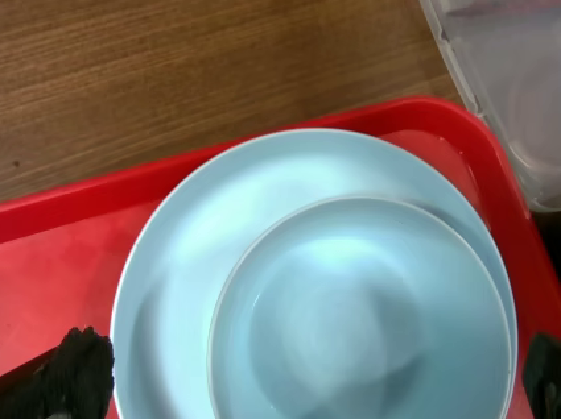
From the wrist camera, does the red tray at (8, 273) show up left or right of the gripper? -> Left.
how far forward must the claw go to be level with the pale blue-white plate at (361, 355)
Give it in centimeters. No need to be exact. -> ~8 cm.
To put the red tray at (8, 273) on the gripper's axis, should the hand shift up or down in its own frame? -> Down.
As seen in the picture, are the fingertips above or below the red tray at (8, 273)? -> Below.
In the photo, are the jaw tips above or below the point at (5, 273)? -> Below.
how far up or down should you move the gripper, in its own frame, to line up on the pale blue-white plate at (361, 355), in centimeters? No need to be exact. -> Down 8 cm.
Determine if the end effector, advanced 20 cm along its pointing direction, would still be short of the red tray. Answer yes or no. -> No.
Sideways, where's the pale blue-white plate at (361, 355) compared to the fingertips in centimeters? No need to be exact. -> Right 2 cm.
